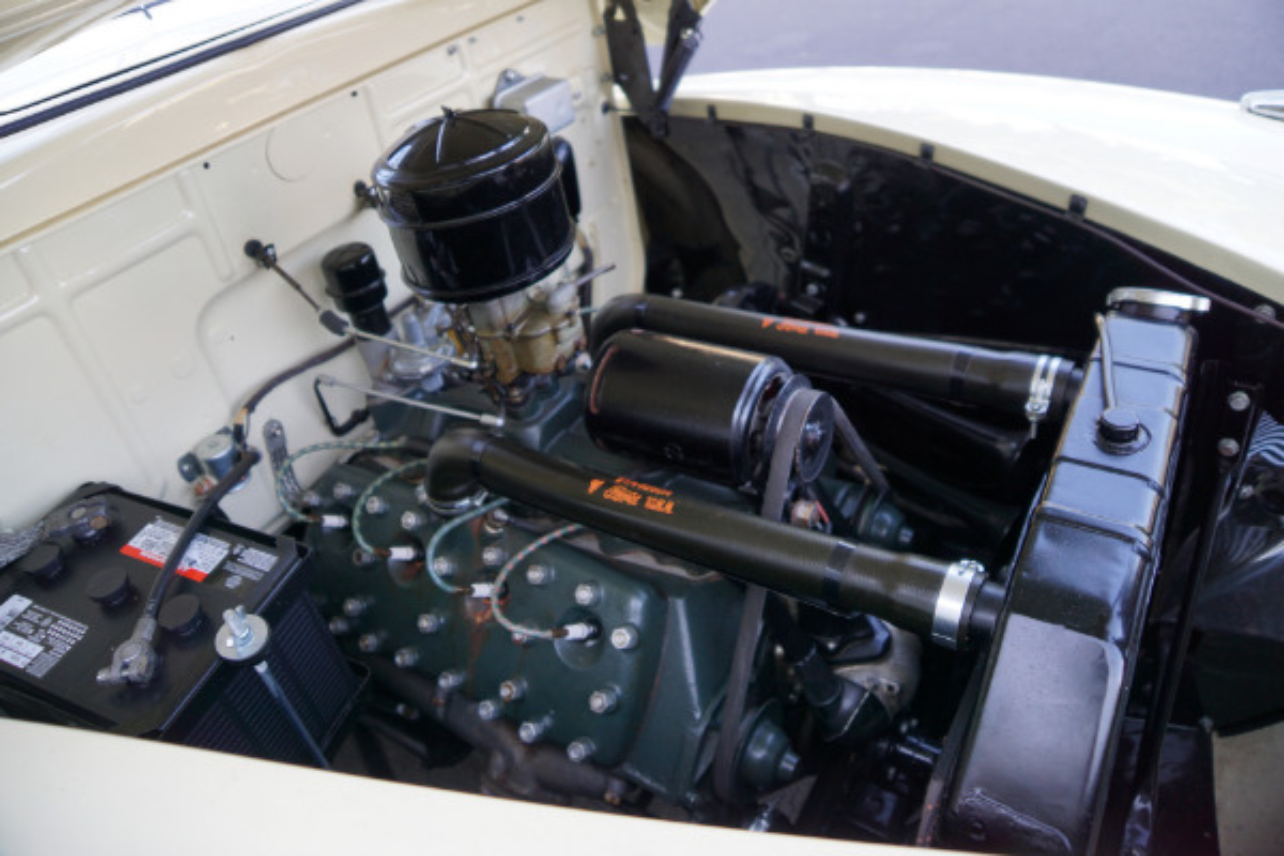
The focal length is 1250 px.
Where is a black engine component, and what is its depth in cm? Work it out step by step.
Location: (720, 536)
Edge pixels: (433, 454), (972, 613)
Span in the image = sqrt((972 - 433)**2 + (613 - 454)**2) = 562 px
Actual span ~ 43.2 cm
Depth = focal length * actual span / span in the image = 1250 * 43.2 / 562 = 96.1 cm
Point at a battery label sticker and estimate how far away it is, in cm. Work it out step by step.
Location: (165, 540)
Edge pixels: (131, 540), (225, 557)
Span in the image = sqrt((225 - 131)**2 + (557 - 540)**2) = 96 px
Actual span ~ 7.7 cm
Depth = focal length * actual span / span in the image = 1250 * 7.7 / 96 = 100.3 cm
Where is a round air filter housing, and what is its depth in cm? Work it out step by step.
Location: (476, 204)
Edge pixels: (424, 123), (527, 285)
Span in the image = sqrt((527 - 424)**2 + (285 - 123)**2) = 192 px
Actual span ~ 15.9 cm
Depth = focal length * actual span / span in the image = 1250 * 15.9 / 192 = 103.5 cm
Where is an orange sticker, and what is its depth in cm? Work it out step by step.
Location: (636, 495)
Edge pixels: (589, 484), (675, 503)
Span in the image = sqrt((675 - 589)**2 + (503 - 484)**2) = 88 px
Actual span ~ 7.1 cm
Depth = focal length * actual span / span in the image = 1250 * 7.1 / 88 = 100.9 cm
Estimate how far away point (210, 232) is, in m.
1.105
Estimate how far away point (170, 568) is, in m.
0.972
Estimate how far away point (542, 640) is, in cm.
113.4
